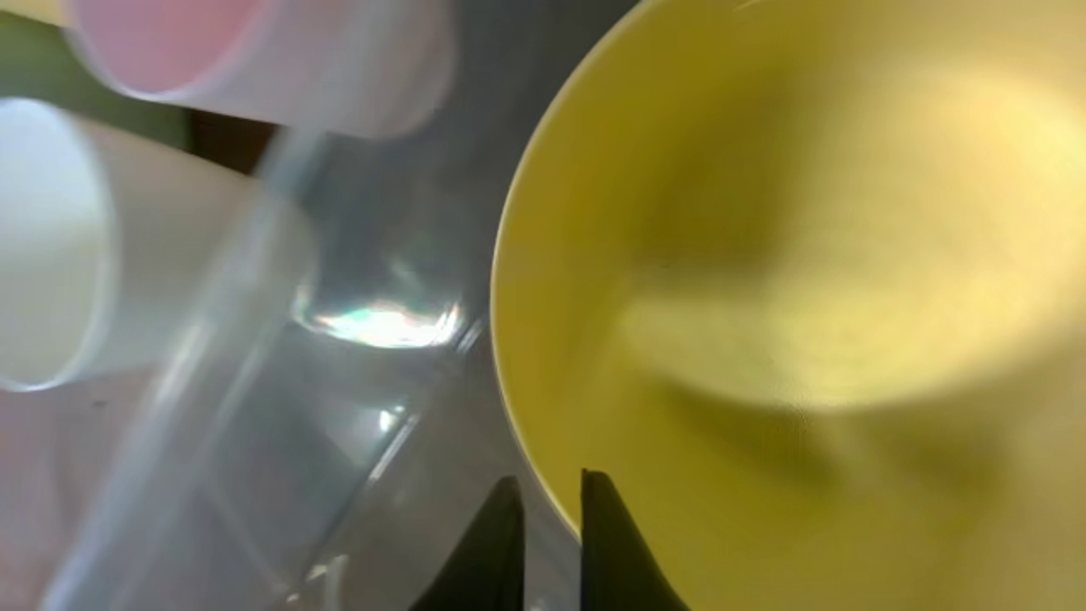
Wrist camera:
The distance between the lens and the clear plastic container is nine inches.
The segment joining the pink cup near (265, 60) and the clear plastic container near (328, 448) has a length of six inches.
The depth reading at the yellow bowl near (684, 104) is five inches.
